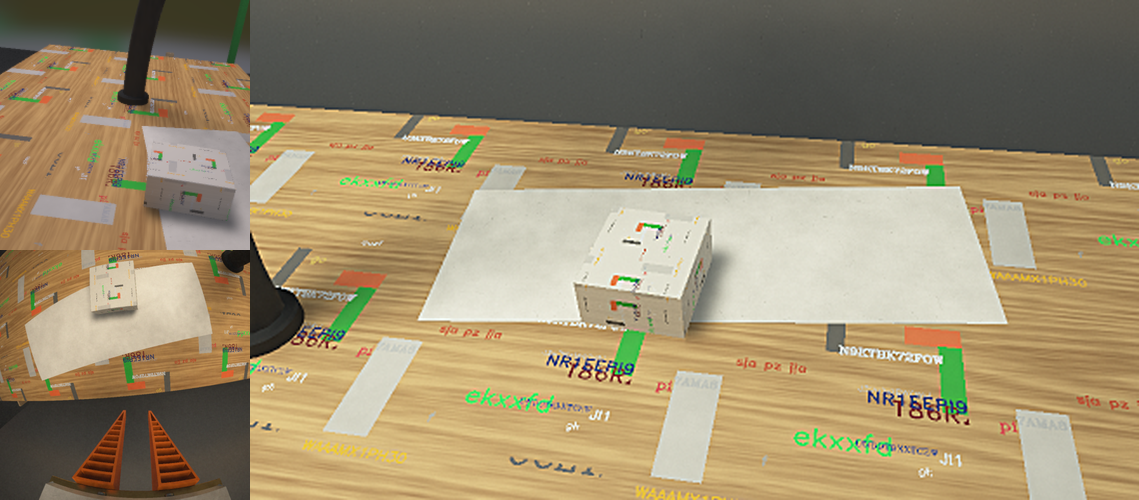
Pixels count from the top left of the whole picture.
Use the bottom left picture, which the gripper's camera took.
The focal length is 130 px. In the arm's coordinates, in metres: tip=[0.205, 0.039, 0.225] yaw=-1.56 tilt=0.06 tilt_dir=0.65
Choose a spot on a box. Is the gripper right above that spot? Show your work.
Box: at (113, 287)
Where the gripper would land: (140, 359)
Offset right in the image ≈ -0.068 m
Offset up in the image ≈ 0.190 m
Image right, in the arm's axes = (cos(yaw), sin(yaw)) = (cos(-1.56), sin(-1.56)) = (0.011, -1.000)
Image up, in the arm's axes = (-sin(yaw), cos(yaw)) = (1.000, 0.011)
Move = offset right × image right + offset up × image up = -0.068 × (0.011, -1.000) + 0.190 × (1.000, 0.011) = (0.189, 0.070) m
New position = tip + move = (0.205, 0.039) + (0.189, 0.070) = (0.394, 0.109) m
Distance to move = √(0.189² + 0.070²) = 0.202 m
Lined up (within 0.02 m)? 0.202 ≥ 0.02, so no
